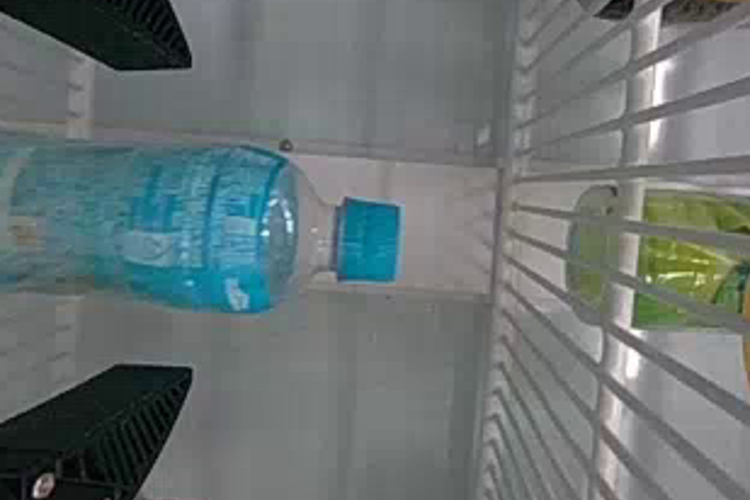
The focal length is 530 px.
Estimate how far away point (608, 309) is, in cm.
17.8
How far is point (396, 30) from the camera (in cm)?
35.3
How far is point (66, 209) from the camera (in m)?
0.177
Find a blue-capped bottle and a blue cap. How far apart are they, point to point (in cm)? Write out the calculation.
Blue-capped bottle: at (200, 229), depth ≈ 17.4 cm
Blue cap: at (370, 219), depth ≈ 19.4 cm
Difference in the image plane ≈ 5.6 cm
Depth difference = 19.4 − 17.4 = 2.0 cm
Straight-line distance = √(difference in the image plane² + depth difference²) = √(5.6² + 2.0²) = 5.9 cm
